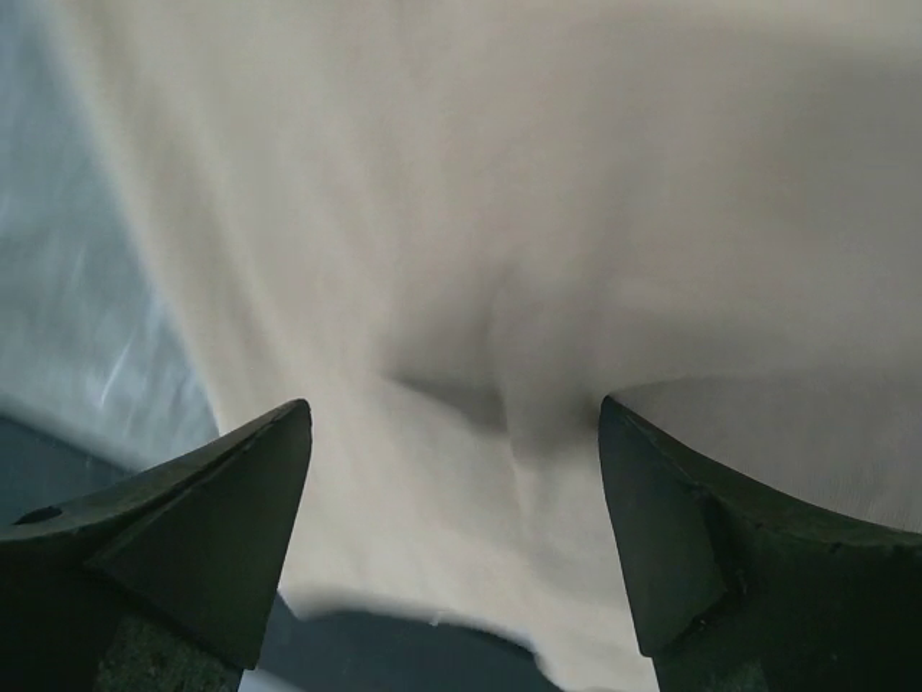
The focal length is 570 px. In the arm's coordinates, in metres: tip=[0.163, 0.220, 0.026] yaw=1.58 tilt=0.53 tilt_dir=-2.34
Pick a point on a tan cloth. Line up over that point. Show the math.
Tan cloth: pixel (450, 222)
Where the gripper would land: (476, 381)
Error right in the image ~ -0.007 m
Error up in the image ~ 0.046 m
Image right, in the arm's axes = (cos(yaw), sin(yaw)) = (cos(1.58), sin(1.58)) = (-0.009, 1.000)
Image up, in the arm's axes = (-sin(yaw), cos(yaw)) = (-1.000, -0.009)
Move = error right * image right + error up * image up = -0.007 * (-0.009, 1.000) + 0.046 * (-1.000, -0.009) = (-0.046, -0.007) m
Goal = tip + move = (0.163, 0.220) + (-0.046, -0.007) = (0.117, 0.213) m
Distance to move = sqrt((-0.046)**2 + (-0.007)**2) = 0.047 m
Lined up before the move (within 0.02 m)? 0.047 >= 0.02, so no
